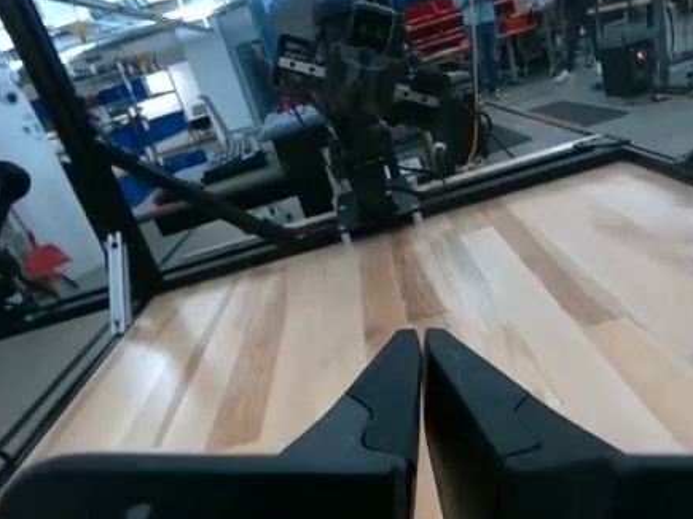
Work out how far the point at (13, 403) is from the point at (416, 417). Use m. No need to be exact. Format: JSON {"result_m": 0.61}
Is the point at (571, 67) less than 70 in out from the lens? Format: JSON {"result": false}
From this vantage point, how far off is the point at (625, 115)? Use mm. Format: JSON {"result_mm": 3101}
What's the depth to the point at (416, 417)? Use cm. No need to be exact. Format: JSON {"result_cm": 7}
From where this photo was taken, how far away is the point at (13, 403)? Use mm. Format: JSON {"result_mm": 549}
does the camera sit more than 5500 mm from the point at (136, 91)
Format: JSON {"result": false}
